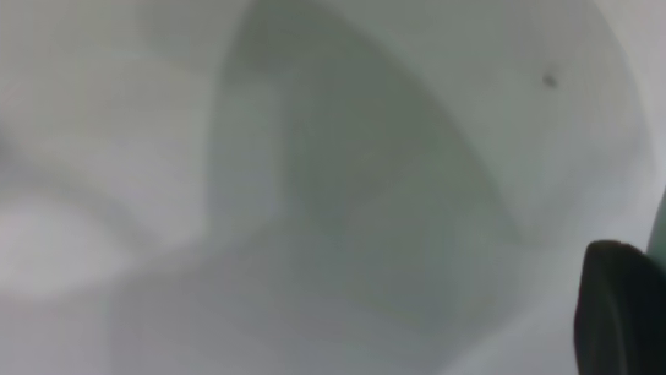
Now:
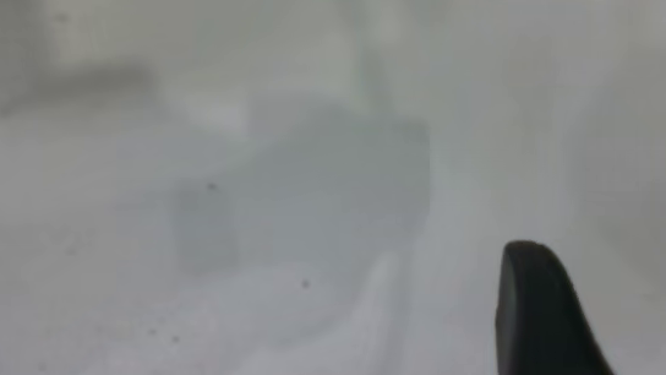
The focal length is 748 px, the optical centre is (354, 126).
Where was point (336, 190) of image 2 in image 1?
out of view
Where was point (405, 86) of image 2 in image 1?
out of view
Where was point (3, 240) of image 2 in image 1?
out of view
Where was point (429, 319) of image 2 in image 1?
out of view
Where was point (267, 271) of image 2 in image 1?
out of view
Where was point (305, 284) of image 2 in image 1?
out of view
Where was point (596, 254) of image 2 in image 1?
out of view
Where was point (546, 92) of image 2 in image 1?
[149, 374]
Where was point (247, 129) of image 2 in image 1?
out of view
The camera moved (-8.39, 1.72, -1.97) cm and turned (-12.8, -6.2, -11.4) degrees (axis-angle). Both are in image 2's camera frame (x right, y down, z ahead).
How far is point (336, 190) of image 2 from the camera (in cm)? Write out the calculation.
Match in image 1: out of view, so can't triangulate
Estimated depth ≈ 17.1 cm
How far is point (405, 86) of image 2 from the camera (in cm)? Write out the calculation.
Match in image 1: out of view, so can't triangulate
Estimated depth ≈ 17.5 cm
